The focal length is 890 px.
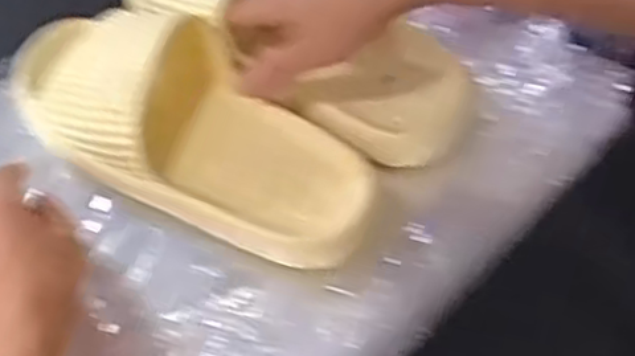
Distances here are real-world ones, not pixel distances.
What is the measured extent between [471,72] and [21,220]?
0.28 m

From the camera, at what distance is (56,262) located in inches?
16.72

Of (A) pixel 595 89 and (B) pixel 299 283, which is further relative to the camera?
(A) pixel 595 89

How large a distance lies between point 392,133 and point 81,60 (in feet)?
0.64

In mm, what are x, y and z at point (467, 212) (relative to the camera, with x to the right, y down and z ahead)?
(85, 19, 515)

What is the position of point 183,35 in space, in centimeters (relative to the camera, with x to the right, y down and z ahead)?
(-7.8, -8.3, 50.9)

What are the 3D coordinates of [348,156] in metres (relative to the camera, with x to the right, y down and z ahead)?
(0.018, -0.012, 0.507)

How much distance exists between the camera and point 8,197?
0.45 metres

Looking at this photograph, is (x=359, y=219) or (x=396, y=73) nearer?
(x=359, y=219)

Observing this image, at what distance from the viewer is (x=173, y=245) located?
0.50 m

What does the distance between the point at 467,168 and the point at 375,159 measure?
0.05m

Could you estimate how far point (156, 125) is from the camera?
49.9 centimetres

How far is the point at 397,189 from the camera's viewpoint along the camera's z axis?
0.52 meters

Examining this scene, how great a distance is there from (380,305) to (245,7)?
19.0cm

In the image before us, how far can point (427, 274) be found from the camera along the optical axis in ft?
1.57

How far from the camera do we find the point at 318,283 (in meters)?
0.48

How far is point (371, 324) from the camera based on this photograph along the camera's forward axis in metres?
0.46

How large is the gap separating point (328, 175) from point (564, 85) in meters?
0.15

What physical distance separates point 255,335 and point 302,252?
0.170 ft

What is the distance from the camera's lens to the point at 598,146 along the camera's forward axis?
52.7 centimetres
